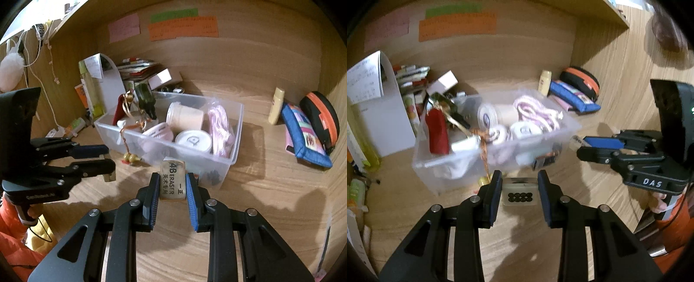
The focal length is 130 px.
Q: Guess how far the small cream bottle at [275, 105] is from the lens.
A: ~25.2 centimeters
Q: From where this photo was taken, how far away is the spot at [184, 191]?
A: ~11.2 centimeters
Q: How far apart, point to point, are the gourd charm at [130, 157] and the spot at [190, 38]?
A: ~34.1 centimeters
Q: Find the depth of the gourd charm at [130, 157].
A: ~22.9 centimeters
